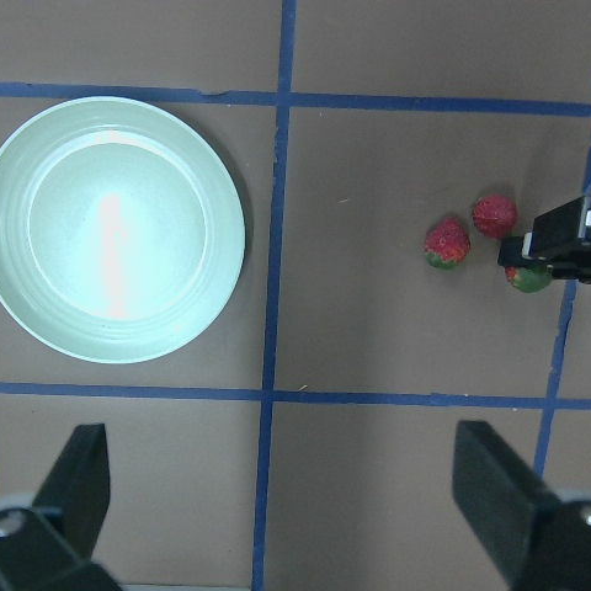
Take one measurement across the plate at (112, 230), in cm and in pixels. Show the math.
True size ≈ 19.6 cm
Opposite edges: (110, 97), (110, 362)
Size in the image = 362 − 97 = 265 px
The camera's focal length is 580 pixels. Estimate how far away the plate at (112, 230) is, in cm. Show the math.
Distance from the camera = focal length × true size / size in the image = 580 × 19.6 / 265 = 42.9 cm
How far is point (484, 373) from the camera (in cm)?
47.6
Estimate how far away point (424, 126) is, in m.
0.43
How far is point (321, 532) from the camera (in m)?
0.51
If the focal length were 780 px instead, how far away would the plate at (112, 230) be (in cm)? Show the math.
Distance from the camera = focal length × true size / size in the image = 780 × 19.6 / 265 = 57.7 cm
